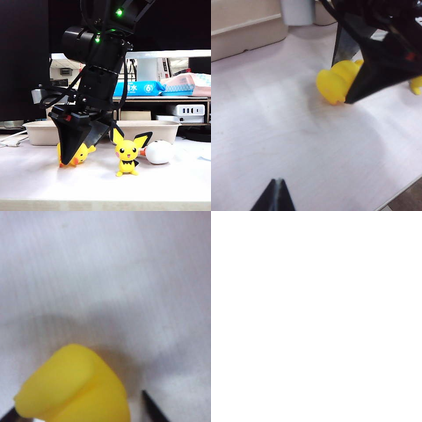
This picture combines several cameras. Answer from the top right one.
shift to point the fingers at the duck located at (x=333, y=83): Right by 4.3cm, up by 0.2cm.
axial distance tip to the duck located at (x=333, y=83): 12.2cm.
